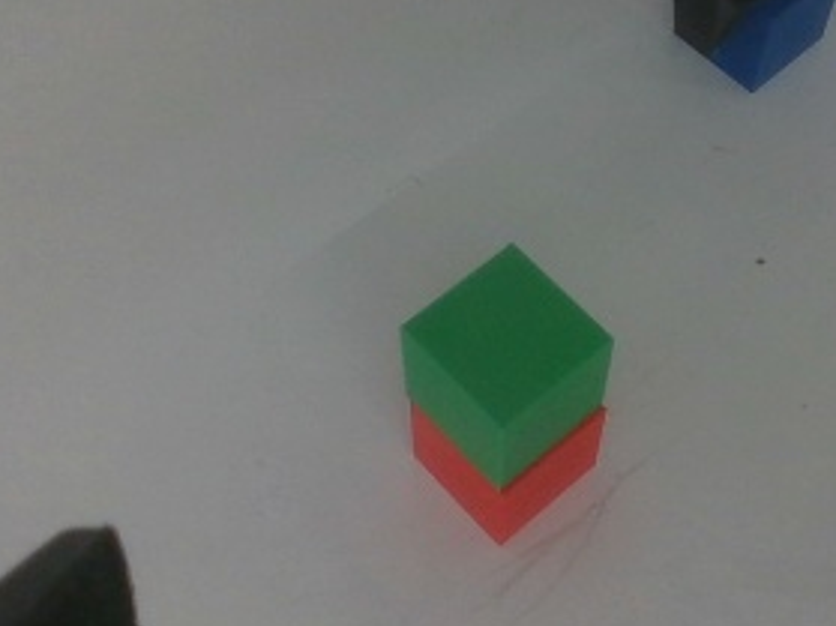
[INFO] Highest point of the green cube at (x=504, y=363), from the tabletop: 12.0 centimeters
